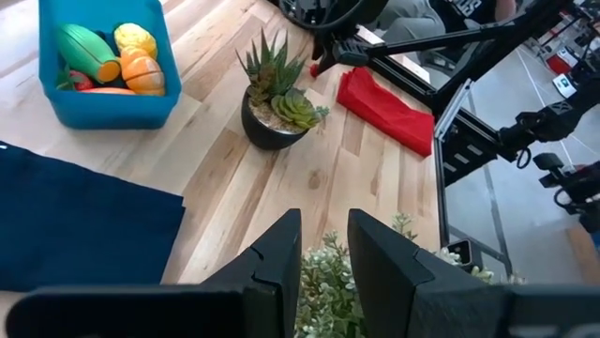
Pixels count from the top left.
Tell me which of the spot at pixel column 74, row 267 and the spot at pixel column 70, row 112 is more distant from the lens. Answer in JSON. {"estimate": "spot at pixel column 70, row 112"}
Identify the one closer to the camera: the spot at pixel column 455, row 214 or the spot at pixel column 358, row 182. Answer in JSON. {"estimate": "spot at pixel column 358, row 182"}
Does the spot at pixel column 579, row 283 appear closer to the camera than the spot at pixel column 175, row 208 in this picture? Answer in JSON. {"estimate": false}
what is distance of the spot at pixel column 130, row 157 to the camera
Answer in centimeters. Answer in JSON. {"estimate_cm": 34.5}
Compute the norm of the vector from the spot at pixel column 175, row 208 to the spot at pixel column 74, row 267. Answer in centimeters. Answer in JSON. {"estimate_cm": 10.1}
